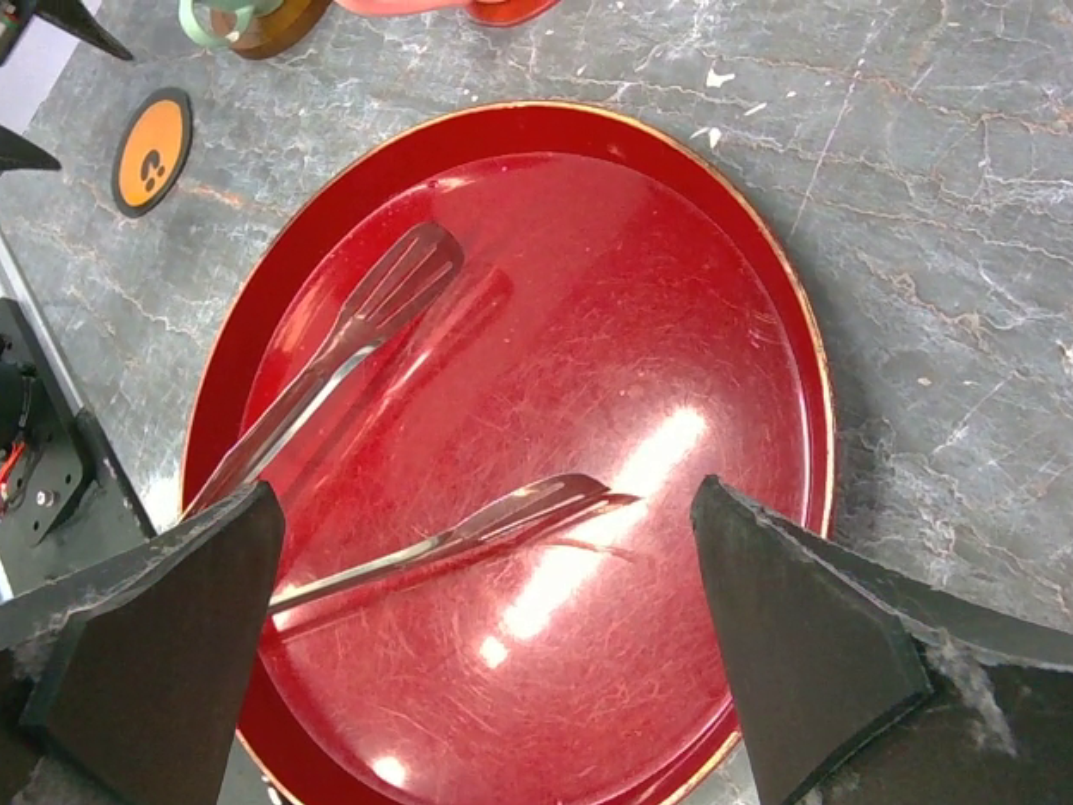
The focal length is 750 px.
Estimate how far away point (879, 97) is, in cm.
25.9
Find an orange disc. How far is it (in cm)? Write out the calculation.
Position in the image: (150, 162)
Edges: (124, 214), (180, 92)
Size in pixels = √((180 - 124)² + (214 - 92)²) = 134 px
True size ≈ 9.0 cm
Distance = focal length · true size / size in pixels = 750 · 9.0 / 134 = 50.4 cm
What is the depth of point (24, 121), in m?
0.64
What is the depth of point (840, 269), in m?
0.26
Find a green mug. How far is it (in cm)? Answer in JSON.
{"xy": [210, 38], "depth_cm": 44.2}
